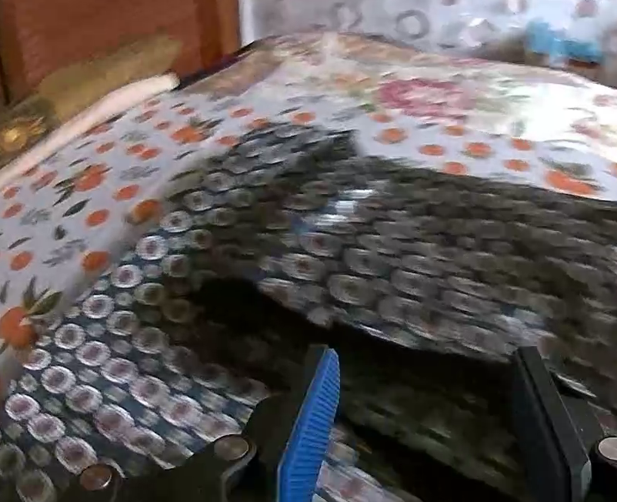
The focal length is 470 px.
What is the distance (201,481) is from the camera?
7.7 cm

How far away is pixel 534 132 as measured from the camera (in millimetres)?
997

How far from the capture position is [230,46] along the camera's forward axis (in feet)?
4.846

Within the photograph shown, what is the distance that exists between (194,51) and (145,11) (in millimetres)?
249

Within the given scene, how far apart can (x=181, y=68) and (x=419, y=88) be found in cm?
68.4

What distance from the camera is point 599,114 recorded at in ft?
3.496

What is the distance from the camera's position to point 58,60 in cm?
90.0

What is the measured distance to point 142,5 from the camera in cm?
108.1

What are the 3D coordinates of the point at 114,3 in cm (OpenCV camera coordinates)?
(-50.6, -57.7, 99.3)

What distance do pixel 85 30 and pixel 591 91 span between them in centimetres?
136.0

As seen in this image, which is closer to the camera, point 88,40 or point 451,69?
point 88,40

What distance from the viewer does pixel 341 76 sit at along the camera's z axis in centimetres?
129.1

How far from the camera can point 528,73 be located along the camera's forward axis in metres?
1.285

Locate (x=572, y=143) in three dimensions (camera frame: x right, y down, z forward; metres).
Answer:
(0.587, -0.247, 0.952)

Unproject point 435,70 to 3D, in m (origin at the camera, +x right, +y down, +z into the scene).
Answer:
(0.354, -0.532, 1.310)

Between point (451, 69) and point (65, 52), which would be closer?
point (65, 52)

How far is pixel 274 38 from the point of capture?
1510mm

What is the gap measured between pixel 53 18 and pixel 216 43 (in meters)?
0.645

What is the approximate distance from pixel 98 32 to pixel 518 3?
169.5 cm

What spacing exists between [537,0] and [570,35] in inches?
8.51
